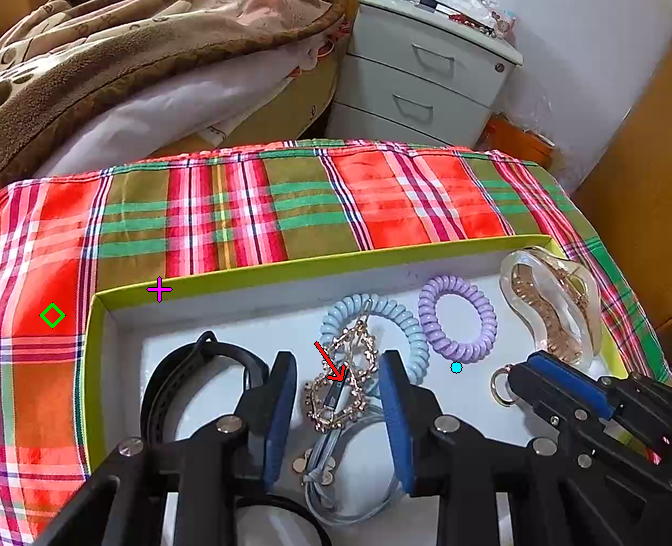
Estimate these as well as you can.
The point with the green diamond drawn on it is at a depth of 4.8 inches.
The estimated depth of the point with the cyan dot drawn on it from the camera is 6.4 inches.
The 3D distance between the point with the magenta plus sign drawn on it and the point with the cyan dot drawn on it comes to 5.8 inches.
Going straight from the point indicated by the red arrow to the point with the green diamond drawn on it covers 5.9 inches.
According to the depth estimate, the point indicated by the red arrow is 5.2 inches from the camera.
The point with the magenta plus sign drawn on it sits 4.9 inches from the camera.
